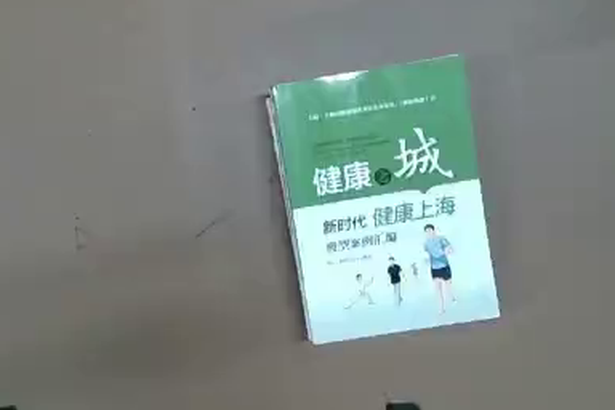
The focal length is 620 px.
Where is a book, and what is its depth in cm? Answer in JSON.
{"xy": [377, 162], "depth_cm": 55.8}
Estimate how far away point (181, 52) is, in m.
0.597
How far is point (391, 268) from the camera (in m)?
0.565
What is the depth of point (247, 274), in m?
0.606
